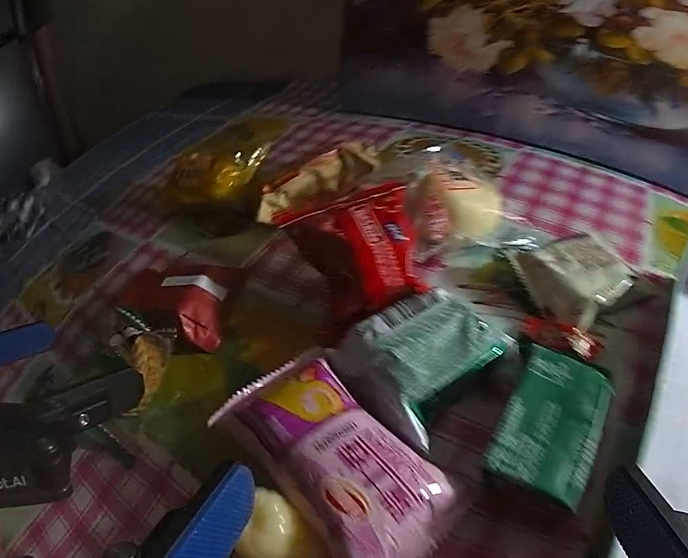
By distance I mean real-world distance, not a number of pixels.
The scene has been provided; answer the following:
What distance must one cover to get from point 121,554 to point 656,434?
0.691 feet

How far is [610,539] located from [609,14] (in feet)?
1.311

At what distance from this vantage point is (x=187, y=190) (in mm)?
336

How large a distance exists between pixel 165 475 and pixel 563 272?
23.9cm

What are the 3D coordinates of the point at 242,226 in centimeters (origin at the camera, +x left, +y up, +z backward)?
(8.1, 4.3, -33.1)

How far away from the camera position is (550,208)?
11.30 inches

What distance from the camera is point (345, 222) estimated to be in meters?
0.222

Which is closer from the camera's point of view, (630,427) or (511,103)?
(630,427)

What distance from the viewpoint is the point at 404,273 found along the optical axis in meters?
0.214

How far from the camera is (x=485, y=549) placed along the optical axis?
5.32 inches

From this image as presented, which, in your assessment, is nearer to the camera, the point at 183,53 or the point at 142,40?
the point at 183,53

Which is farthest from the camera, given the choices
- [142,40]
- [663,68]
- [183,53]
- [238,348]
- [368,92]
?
[142,40]

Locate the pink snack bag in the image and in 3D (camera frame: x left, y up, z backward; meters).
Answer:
(350,475), at (0.000, -0.067, -0.136)

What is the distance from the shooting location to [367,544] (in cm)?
12.0

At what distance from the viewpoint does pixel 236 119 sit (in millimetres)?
535

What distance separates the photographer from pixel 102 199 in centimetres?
44.5

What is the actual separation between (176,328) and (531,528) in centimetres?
20.8

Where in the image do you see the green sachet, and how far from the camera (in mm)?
(549,440), 139 mm

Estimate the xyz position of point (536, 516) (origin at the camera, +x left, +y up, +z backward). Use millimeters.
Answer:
(-76, -97, -140)
